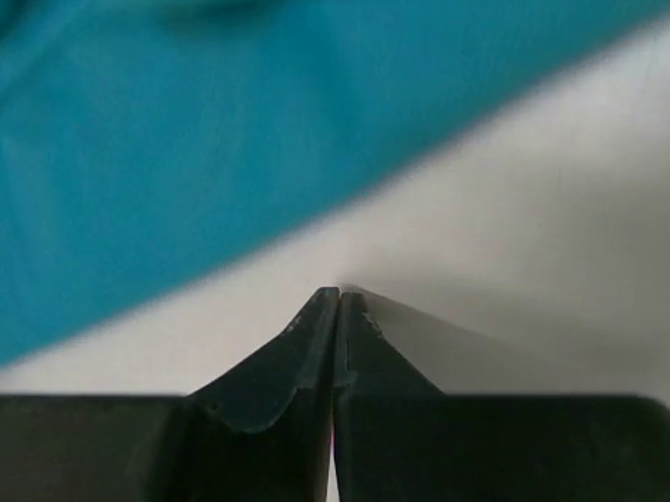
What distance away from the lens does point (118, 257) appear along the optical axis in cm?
20.7

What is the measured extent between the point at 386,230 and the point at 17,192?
170mm

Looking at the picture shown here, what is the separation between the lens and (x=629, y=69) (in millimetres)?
105

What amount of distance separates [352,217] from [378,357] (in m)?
0.056

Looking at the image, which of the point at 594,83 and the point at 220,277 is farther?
the point at 220,277

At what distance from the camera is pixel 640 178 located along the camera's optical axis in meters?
0.108

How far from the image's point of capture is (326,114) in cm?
14.5

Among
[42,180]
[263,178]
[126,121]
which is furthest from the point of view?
[42,180]

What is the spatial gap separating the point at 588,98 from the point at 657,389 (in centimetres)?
6.3

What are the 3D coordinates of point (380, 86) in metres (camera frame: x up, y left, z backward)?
(0.040, -0.011, -0.135)

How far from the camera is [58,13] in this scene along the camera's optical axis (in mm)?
195

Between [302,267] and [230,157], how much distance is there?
0.039 metres

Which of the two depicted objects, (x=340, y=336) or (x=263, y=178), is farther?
(x=263, y=178)

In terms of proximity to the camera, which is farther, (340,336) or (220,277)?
(220,277)

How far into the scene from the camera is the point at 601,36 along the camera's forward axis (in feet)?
0.349

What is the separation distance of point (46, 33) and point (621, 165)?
0.632 feet

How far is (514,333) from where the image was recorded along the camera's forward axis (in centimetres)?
13.0

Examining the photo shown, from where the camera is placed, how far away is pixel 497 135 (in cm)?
12.2

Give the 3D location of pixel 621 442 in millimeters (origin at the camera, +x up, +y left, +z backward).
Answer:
(-11, -17, -32)

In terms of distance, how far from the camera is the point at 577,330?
0.122 meters

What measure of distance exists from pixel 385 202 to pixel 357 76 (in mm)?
32

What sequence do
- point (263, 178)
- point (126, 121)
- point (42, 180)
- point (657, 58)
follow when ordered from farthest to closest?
point (42, 180)
point (126, 121)
point (263, 178)
point (657, 58)

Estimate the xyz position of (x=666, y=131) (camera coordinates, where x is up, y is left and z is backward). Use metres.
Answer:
(0.023, -0.064, -0.104)
